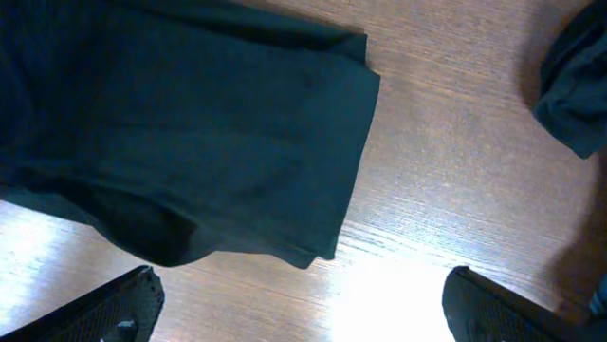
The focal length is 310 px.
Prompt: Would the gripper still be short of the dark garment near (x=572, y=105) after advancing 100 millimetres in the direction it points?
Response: yes

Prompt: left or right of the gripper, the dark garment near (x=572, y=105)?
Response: right

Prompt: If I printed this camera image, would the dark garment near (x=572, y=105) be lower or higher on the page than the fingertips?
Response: higher

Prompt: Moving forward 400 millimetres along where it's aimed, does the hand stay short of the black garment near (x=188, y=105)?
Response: no

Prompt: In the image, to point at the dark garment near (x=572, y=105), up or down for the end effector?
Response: up

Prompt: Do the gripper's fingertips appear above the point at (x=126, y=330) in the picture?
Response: yes

